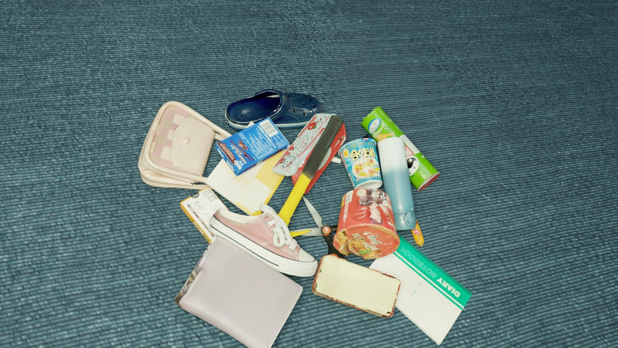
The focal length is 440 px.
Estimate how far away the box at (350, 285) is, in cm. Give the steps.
Opposite edges: (316, 272), (396, 300)
Actual span parallel to the image plane ≈ 17.2 cm
Span in pixels = √((396 − 316)² + (300 − 272)²) = 85 px
Depth = focal length × actual span ÷ span in pixels = 440 × 17.2 ÷ 85 = 89.0 cm
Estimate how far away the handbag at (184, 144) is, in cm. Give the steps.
Opposite edges: (190, 107), (152, 186)
Actual span parallel to the image plane ≈ 20.2 cm
Span in pixels = √((190 − 152)² + (186 − 107)²) = 88 px
Depth = focal length × actual span ÷ span in pixels = 440 × 20.2 ÷ 88 = 101.0 cm
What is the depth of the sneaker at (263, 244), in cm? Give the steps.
Opposite edges: (215, 211), (316, 269)
Actual span parallel to the image plane ≈ 23.5 cm
Span in pixels = √((316 − 215)² + (269 − 211)²) = 116 px
Depth = focal length × actual span ÷ span in pixels = 440 × 23.5 ÷ 116 = 89.1 cm
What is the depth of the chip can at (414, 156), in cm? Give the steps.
Opposite edges: (367, 114), (430, 184)
Actual span parallel to the image plane ≈ 23.9 cm
Span in pixels = √((430 − 367)² + (184 − 114)²) = 94 px
Depth = focal length × actual span ÷ span in pixels = 440 × 23.9 ÷ 94 = 111.9 cm
